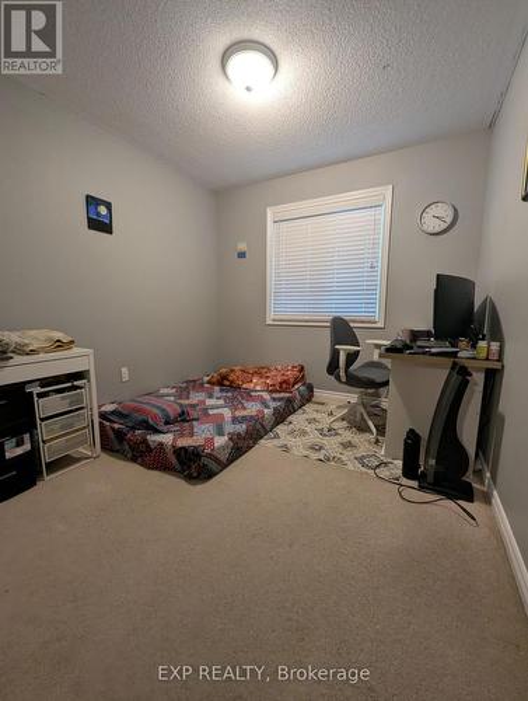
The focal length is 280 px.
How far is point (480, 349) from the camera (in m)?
1.651
